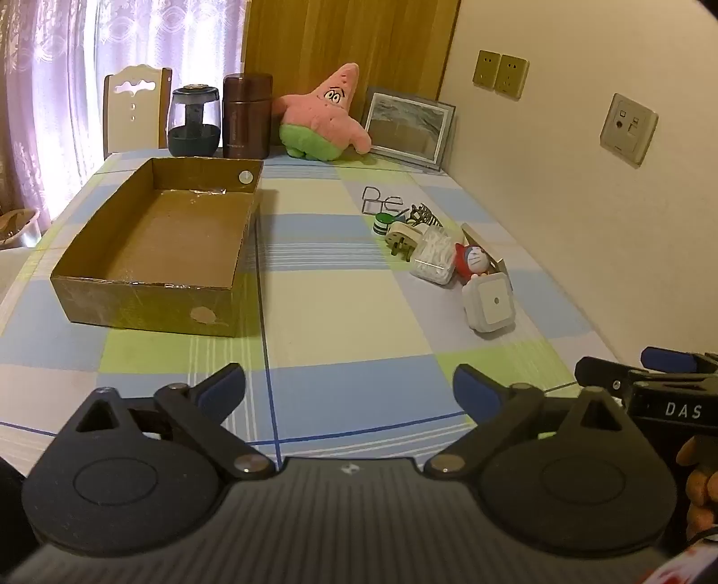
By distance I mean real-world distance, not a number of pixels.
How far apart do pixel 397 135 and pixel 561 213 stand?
444 millimetres

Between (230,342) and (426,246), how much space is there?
0.926 feet

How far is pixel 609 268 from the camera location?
39.1 cm

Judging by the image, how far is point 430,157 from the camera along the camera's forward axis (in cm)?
76.0

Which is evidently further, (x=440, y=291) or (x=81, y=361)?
(x=440, y=291)

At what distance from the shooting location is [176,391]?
89 millimetres

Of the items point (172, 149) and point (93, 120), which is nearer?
point (172, 149)

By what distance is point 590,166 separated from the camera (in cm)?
40.1

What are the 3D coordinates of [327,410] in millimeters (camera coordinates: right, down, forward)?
(-20, 110, 280)

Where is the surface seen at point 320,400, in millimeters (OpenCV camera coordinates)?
(-27, 103, 287)

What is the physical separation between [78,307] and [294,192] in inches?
16.46

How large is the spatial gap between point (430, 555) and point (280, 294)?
1.184 feet

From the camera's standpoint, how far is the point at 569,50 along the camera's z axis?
1.215 feet

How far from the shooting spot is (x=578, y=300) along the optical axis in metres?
0.454

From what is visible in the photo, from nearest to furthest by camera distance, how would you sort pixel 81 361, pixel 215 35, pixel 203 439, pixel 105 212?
pixel 203 439 → pixel 81 361 → pixel 105 212 → pixel 215 35

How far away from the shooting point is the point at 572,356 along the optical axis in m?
0.369

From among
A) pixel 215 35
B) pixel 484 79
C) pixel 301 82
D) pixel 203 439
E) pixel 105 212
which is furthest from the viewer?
pixel 215 35

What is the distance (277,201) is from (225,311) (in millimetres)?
308

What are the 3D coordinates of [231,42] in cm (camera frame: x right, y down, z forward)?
(-53.9, -110.1, 115.9)

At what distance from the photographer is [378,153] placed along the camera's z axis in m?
0.787

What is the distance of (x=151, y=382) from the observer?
0.263 metres

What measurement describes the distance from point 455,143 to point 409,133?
0.382 feet

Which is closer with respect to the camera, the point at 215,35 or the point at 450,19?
the point at 450,19
